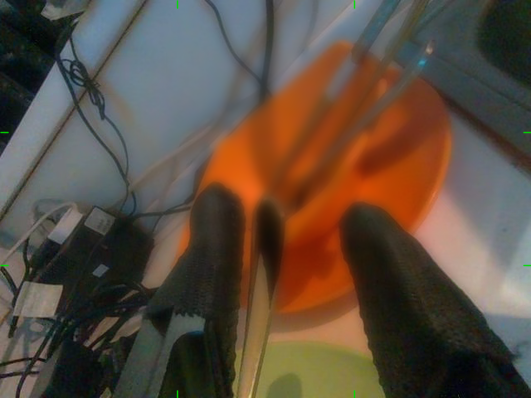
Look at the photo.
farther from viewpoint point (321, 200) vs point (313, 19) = Point (313, 19).
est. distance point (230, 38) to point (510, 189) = 304 mm.
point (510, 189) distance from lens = 154 mm.
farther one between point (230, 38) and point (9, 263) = Point (9, 263).
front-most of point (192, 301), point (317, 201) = Point (192, 301).
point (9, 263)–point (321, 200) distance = 602 mm.
